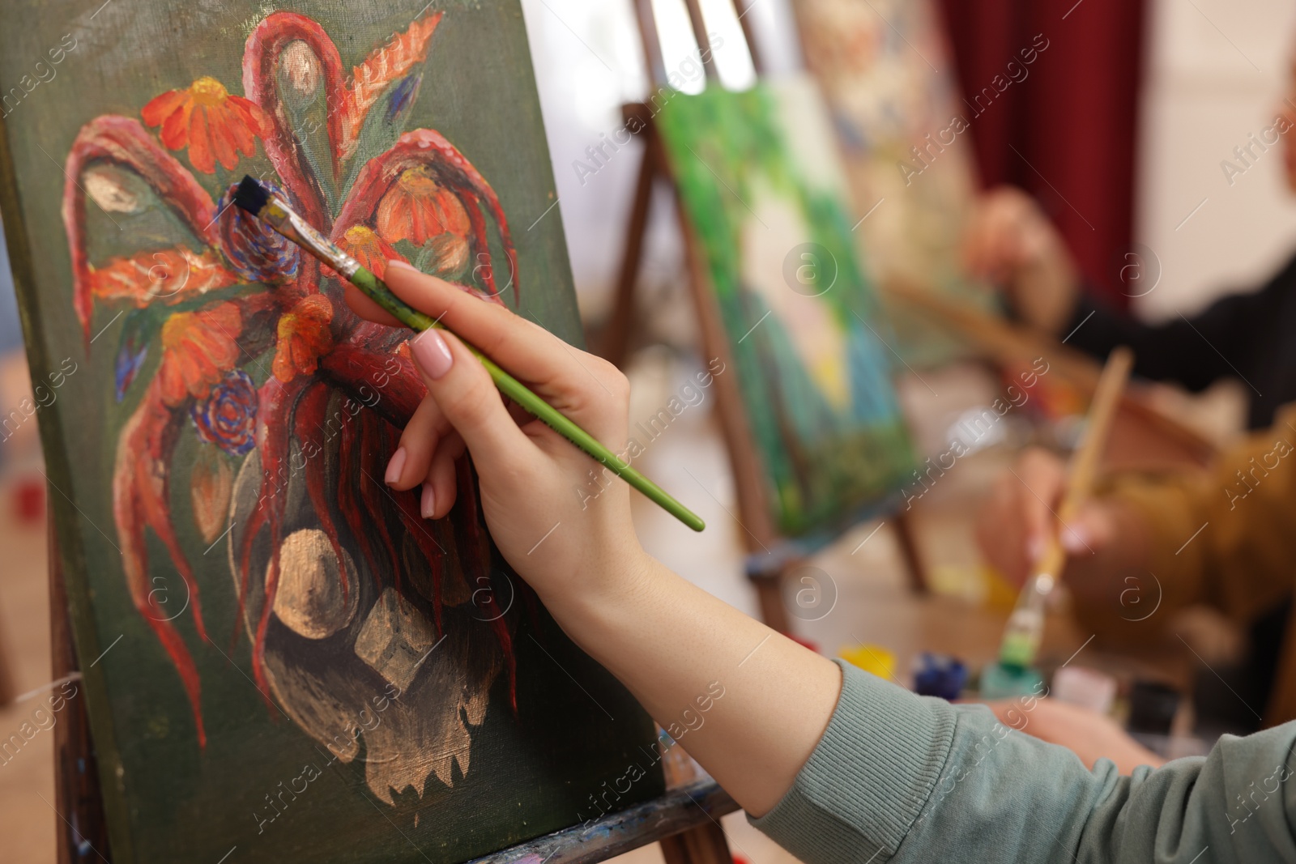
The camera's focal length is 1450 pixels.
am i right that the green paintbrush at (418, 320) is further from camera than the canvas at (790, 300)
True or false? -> False.
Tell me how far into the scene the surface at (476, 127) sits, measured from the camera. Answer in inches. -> Around 21.9 in.
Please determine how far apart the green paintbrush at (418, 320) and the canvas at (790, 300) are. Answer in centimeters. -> Roughly 58.0 cm.
